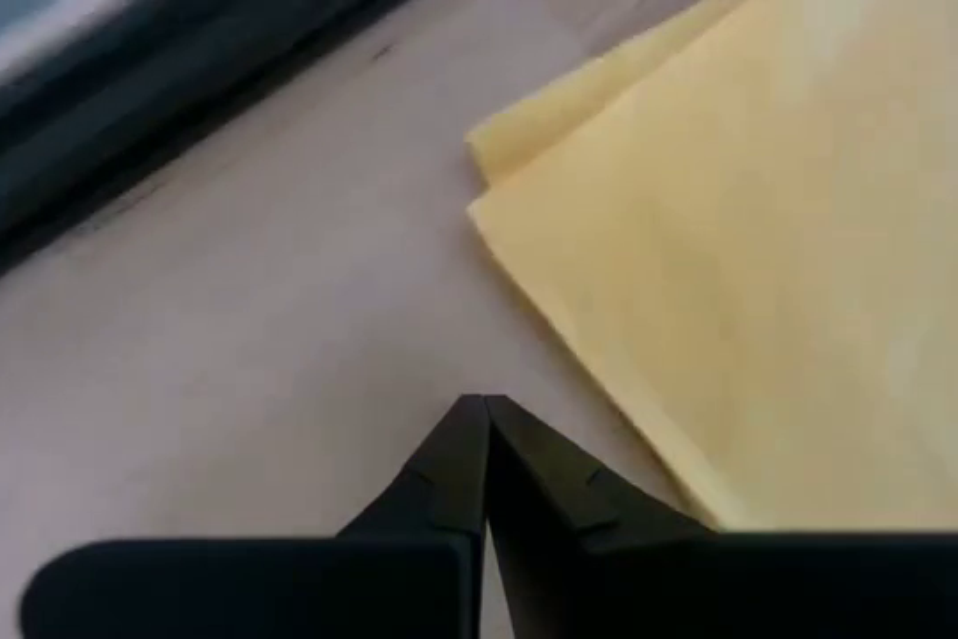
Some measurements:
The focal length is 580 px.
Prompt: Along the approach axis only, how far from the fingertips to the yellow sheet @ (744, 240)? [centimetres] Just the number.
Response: 3.0

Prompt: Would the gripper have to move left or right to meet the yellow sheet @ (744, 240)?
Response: right

